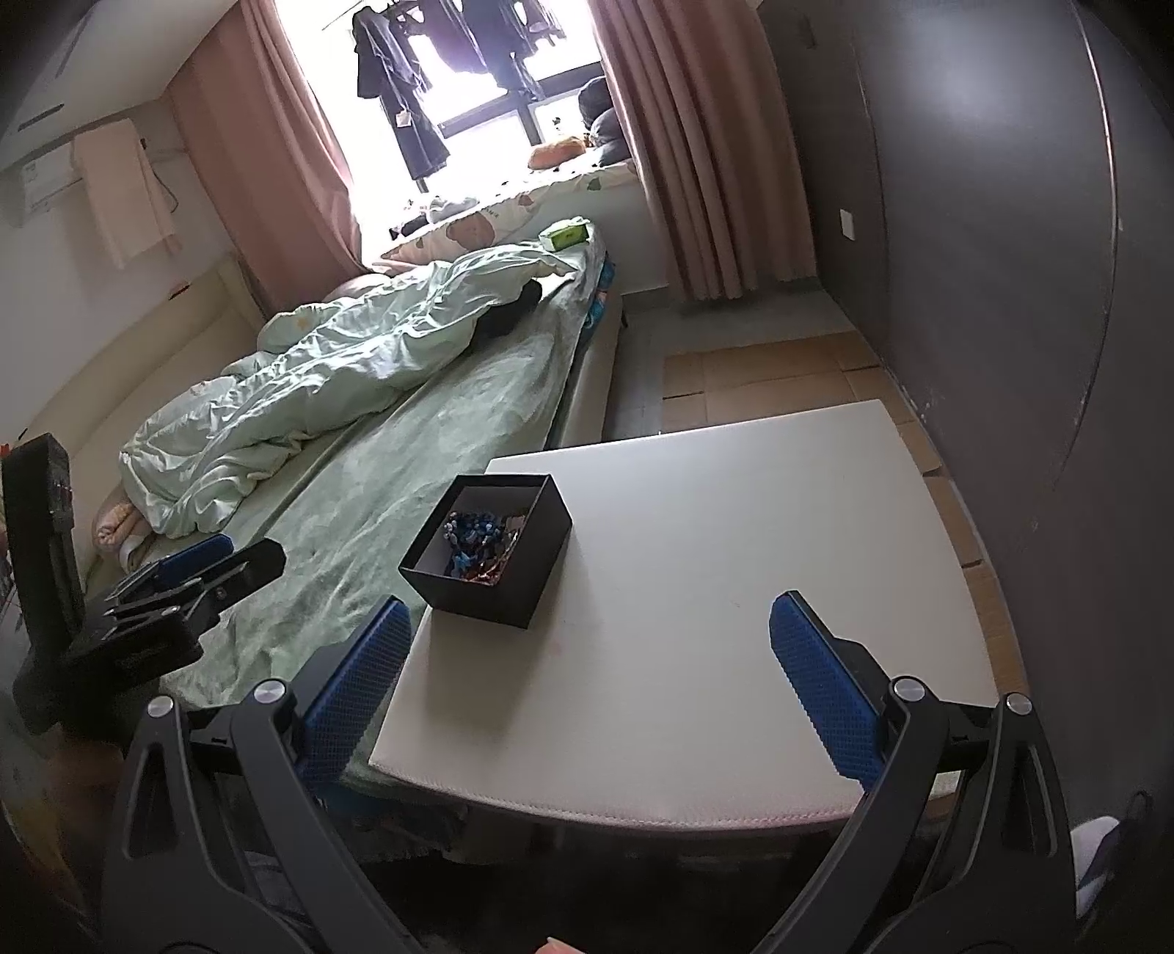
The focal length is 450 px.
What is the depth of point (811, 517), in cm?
32.6
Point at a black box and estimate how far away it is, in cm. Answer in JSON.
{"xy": [507, 601], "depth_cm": 31.7}
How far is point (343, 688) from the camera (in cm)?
7.5
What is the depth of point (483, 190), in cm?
203.1
